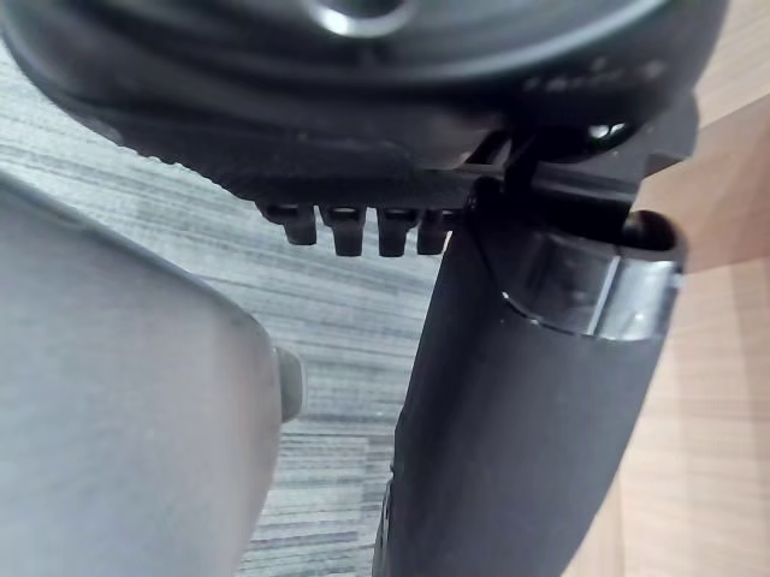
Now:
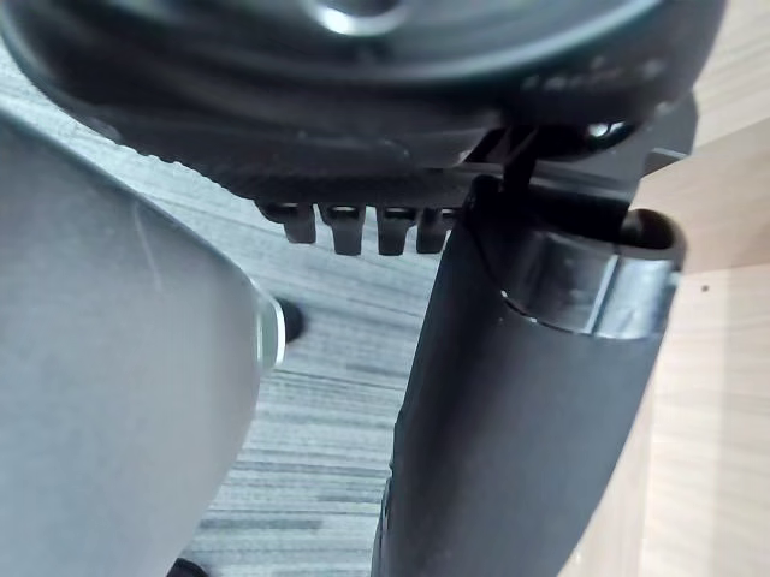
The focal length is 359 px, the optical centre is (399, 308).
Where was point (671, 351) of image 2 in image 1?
hidden
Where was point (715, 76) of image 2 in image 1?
hidden
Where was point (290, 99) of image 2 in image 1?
on the gripper
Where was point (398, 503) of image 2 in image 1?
on the gripper
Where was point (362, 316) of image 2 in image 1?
[317, 354]
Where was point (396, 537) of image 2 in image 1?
on the gripper
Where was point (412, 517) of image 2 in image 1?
on the gripper
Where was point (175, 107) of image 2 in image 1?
on the gripper
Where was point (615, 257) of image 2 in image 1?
on the gripper
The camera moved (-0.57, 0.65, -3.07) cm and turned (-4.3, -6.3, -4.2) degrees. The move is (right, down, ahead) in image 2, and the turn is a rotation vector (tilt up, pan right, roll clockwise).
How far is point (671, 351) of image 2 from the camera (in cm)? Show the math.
Same point in image 1: hidden, so can't triangulate
Depth ~ 66.4 cm
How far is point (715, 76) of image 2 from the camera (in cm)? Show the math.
Same point in image 1: hidden, so can't triangulate
Depth ~ 29.8 cm
